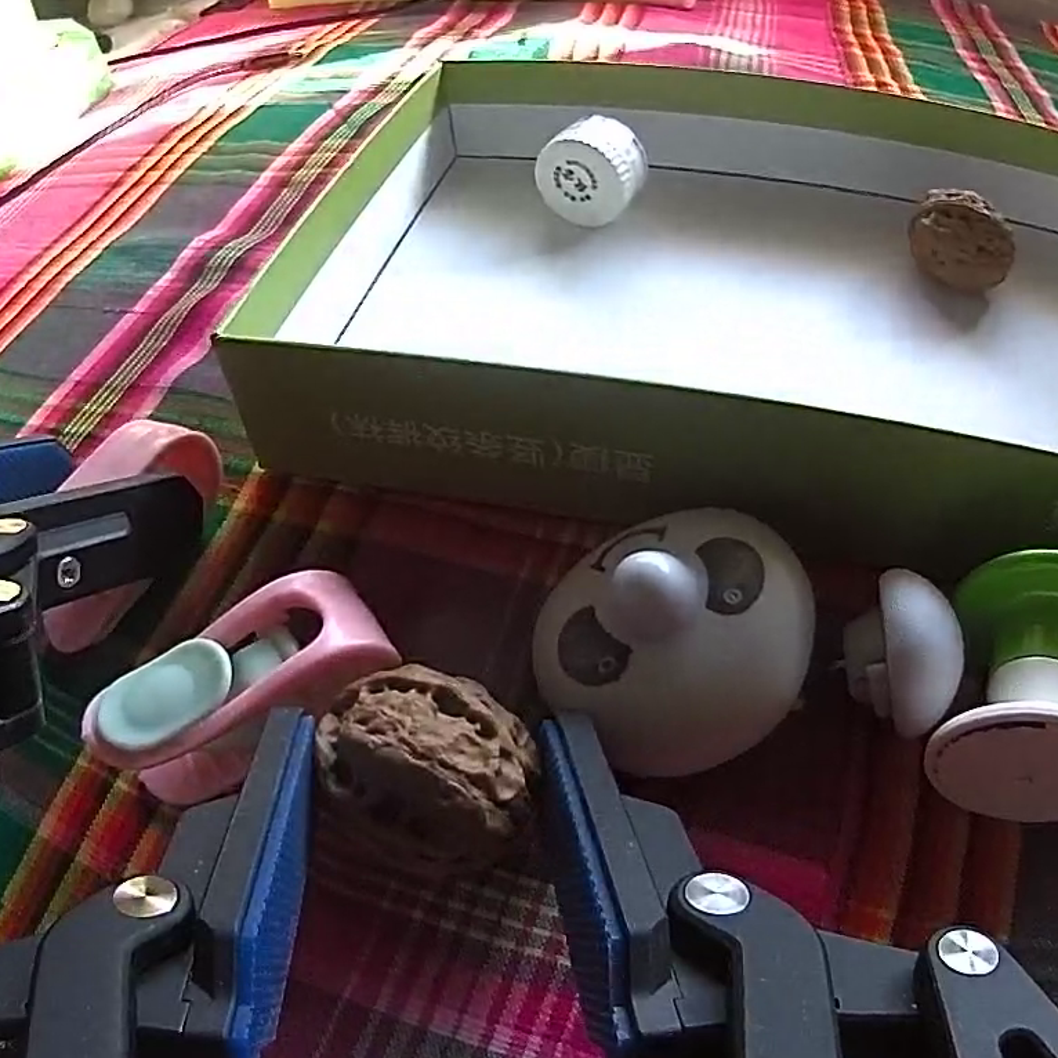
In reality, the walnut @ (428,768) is 1.2 inches wide.
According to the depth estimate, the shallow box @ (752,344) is 7.2 inches from the camera.
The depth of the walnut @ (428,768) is 4.1 inches.
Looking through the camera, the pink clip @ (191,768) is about 4.9 inches away.
